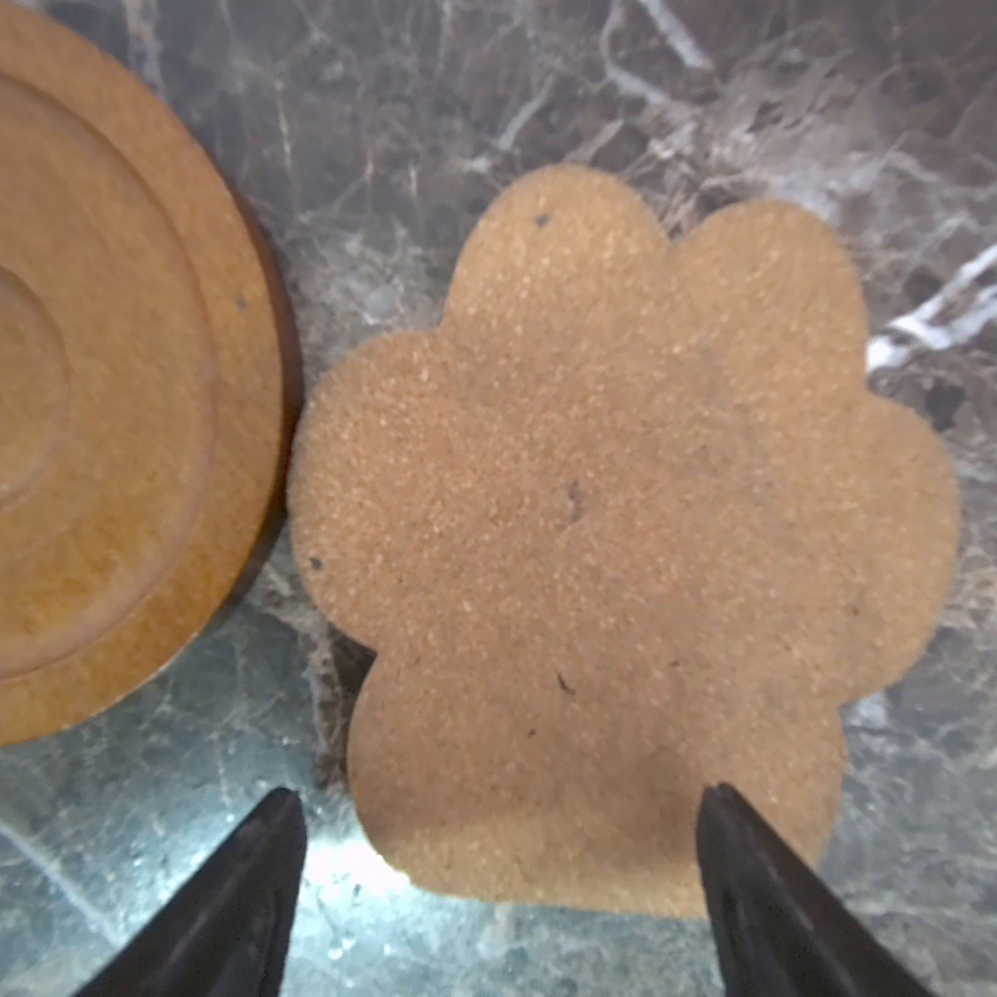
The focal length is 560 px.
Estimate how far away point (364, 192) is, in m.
0.10
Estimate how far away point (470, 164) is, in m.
0.10
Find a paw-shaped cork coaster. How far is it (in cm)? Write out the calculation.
Location: (621, 533)
Opposite edges: (553, 904), (673, 241)
Span in the image = sqrt((673 - 553)^2 + (904 - 241)^2) = 674 px
Real span: about 10.8 cm
Distance = focal length * real span / span in the image = 560 * 10.8 / 674 = 9.0 cm
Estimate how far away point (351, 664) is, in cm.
10.4
